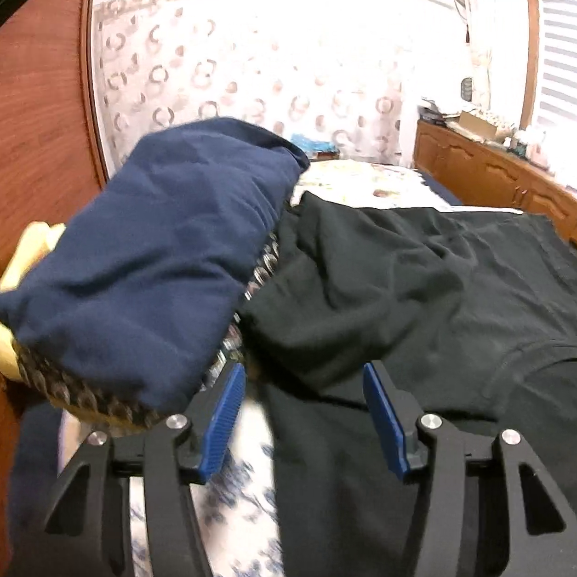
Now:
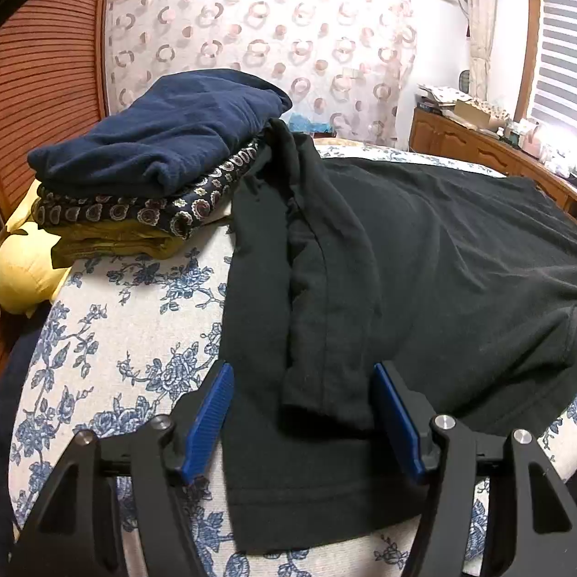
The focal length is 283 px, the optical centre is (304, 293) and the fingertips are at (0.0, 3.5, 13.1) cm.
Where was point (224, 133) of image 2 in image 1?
[234, 267]
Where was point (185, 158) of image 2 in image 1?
[184, 353]
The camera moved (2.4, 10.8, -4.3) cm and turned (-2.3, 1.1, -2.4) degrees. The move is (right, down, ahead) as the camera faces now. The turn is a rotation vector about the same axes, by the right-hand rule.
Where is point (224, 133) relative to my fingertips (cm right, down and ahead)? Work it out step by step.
Match in image 1: (234, 267)
Lens distortion: too large to triangulate
Depth by eye ≈ 20.0 cm
Right of the camera ≈ -6.6 cm
Down from the camera ≈ -13.2 cm
From the fingertips = (right, down, depth) − fingertips = (-6.6, -13.2, 20.0) − (0.0, 3.5, 13.1) = (-6.6, -16.7, 6.9) cm
Is that point where the fingertips would close? no
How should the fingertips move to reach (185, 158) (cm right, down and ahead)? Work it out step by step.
Match in image 1: (184, 353)
Lens distortion: too large to triangulate
Depth by eye ≈ 15.7 cm
Right of the camera ≈ -7.7 cm
Down from the camera ≈ -8.7 cm
From the fingertips = (right, down, depth) − fingertips = (-7.7, -8.7, 15.7) − (0.0, 3.5, 13.1) = (-7.7, -12.2, 2.6) cm
Is that point where the fingertips would close? no
